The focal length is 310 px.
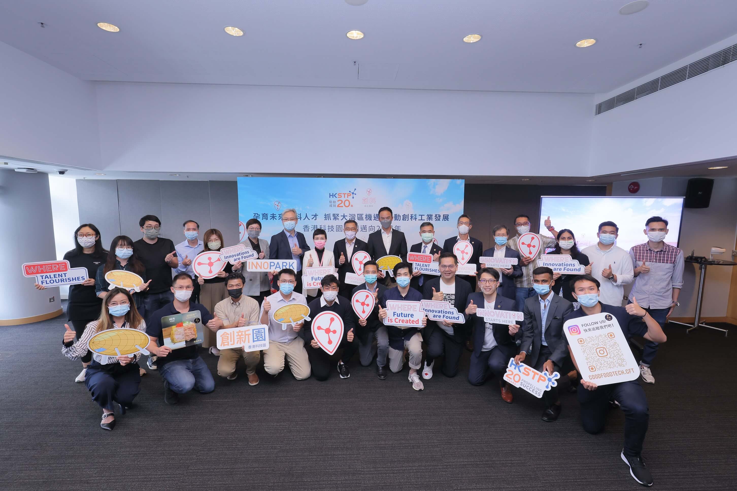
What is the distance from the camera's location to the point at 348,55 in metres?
3.89

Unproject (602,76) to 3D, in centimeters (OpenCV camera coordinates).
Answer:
(332, -240, 443)

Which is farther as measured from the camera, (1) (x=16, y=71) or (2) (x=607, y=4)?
(1) (x=16, y=71)

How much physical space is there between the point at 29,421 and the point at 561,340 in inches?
194

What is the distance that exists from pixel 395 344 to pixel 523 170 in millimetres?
3810

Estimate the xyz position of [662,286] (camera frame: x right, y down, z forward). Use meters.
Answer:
(3.55, 0.50, 3.78)

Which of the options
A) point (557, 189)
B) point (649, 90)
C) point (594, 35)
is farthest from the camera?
point (557, 189)

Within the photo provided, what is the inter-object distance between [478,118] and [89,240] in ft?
18.5

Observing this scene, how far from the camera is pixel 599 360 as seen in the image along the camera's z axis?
243cm

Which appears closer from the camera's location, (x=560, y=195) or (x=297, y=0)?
(x=297, y=0)

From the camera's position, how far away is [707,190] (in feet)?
16.8

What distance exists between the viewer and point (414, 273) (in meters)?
3.94

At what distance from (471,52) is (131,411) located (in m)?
5.33

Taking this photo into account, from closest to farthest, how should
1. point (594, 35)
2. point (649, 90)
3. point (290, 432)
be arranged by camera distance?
point (290, 432)
point (594, 35)
point (649, 90)

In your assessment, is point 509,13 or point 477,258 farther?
point 477,258

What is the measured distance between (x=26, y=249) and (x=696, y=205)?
1109 centimetres

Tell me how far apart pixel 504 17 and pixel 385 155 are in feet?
8.30

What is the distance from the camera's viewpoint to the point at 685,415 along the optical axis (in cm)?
296

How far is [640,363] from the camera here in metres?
3.70

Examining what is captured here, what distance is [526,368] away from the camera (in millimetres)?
2877

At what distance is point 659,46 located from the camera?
360 centimetres

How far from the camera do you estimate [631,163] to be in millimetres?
4633

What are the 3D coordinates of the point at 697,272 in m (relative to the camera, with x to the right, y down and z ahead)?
(5.62, 0.46, 5.34)
